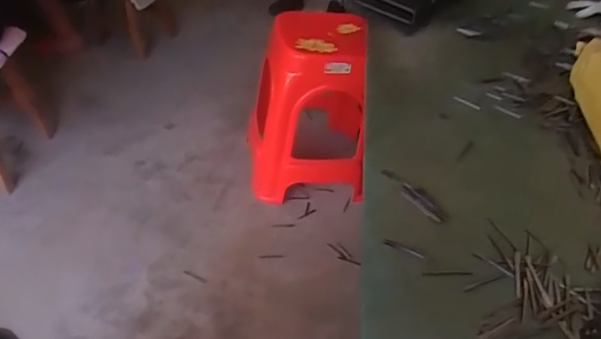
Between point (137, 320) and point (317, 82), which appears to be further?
point (317, 82)

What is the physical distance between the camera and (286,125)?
138.6 centimetres

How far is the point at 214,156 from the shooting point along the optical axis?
170.7cm

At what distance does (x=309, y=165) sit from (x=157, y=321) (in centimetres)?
58.3

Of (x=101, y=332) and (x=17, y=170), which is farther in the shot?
(x=17, y=170)

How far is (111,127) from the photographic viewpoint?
1838 millimetres

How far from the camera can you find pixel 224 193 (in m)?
1.520

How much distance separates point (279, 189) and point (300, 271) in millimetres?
311

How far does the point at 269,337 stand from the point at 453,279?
2.160 ft

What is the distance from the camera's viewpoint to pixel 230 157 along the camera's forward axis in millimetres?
1669

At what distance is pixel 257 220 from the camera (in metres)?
1.414

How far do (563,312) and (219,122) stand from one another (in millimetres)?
1477

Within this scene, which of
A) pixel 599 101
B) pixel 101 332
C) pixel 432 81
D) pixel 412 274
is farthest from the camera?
pixel 101 332

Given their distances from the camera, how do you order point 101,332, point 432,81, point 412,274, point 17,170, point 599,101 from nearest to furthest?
point 412,274 → point 599,101 → point 432,81 → point 101,332 → point 17,170

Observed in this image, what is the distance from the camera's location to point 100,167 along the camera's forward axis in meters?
1.598

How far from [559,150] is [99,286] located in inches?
42.82

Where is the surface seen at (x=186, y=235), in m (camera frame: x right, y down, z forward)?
(-0.334, 0.194, 1.401)

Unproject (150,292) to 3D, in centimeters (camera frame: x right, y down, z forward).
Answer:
(-39.0, 31.8, 123.5)

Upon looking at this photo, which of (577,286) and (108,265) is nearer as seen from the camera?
(577,286)

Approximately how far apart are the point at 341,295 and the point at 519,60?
672 millimetres

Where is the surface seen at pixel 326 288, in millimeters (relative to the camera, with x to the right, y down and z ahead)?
(66, 305, 1230)

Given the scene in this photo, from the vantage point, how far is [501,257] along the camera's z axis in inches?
23.61

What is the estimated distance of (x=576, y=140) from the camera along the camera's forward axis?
779 millimetres
